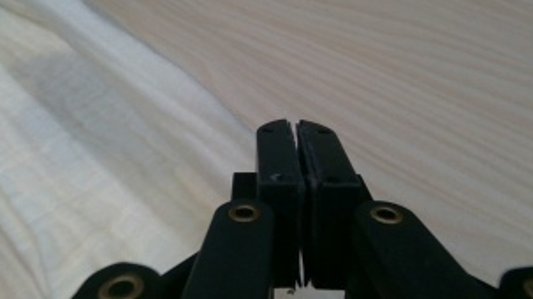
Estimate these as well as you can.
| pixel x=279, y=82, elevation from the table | 0.000 meters. |
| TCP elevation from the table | 0.054 meters. |
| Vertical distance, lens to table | 0.148 meters. |
